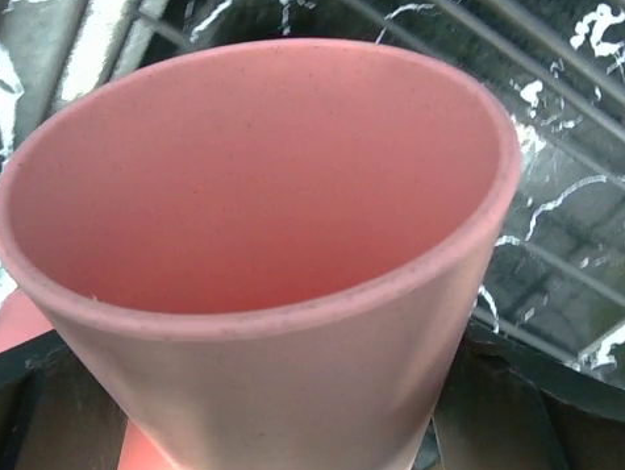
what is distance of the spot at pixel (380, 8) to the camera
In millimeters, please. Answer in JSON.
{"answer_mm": 151}
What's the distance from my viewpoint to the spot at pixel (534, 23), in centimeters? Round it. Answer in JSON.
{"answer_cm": 15}
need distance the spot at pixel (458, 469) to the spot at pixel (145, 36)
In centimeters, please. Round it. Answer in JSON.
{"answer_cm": 15}
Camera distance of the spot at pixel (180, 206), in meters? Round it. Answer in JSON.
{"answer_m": 0.12}
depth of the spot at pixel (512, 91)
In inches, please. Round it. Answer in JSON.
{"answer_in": 6}
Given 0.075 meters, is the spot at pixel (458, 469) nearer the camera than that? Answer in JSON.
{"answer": false}
